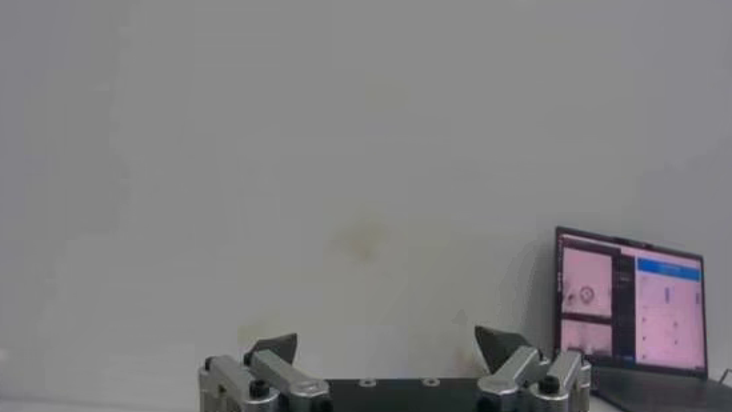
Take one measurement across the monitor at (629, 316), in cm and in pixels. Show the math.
Actual size ≈ 23.2 cm
Edges: (624, 366), (638, 242)
Size in pixels = sqrt((638 - 624)^2 + (366 - 242)^2) = 125 px
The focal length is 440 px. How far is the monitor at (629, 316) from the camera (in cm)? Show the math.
Distance from the camera = focal length * actual size / size in pixels = 440 * 23.2 / 125 = 81.7 cm
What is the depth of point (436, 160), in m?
0.776
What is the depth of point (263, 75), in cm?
71.0
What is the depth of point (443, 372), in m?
0.807
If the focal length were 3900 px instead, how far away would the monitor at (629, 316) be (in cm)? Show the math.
Distance from the camera = focal length * actual size / size in pixels = 3900 * 23.2 / 125 = 723.8 cm
